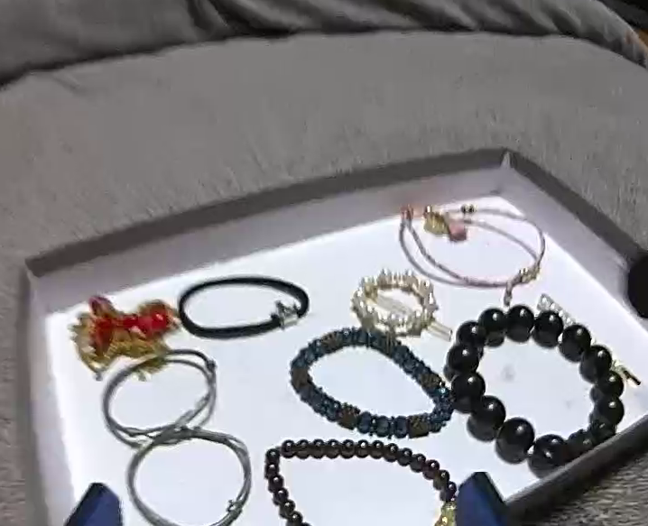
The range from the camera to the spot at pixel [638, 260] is 0.14 m.
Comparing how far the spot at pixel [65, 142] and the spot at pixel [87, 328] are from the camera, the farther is the spot at pixel [65, 142].
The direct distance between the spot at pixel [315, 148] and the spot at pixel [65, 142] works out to 0.20 m.
